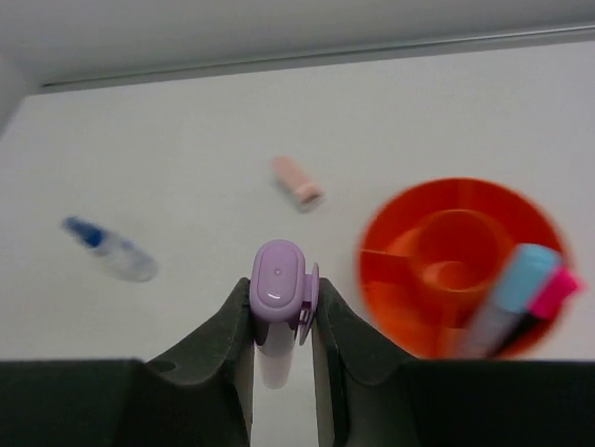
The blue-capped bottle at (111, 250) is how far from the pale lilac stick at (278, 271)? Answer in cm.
37.0 centimetres
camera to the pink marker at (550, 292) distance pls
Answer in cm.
26.4 centimetres
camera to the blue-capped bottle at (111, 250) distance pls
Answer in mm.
432 millimetres
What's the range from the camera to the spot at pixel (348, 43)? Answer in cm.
61.7 centimetres
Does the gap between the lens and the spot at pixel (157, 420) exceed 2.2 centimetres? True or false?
true
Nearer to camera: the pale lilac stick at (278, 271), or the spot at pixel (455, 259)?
the pale lilac stick at (278, 271)
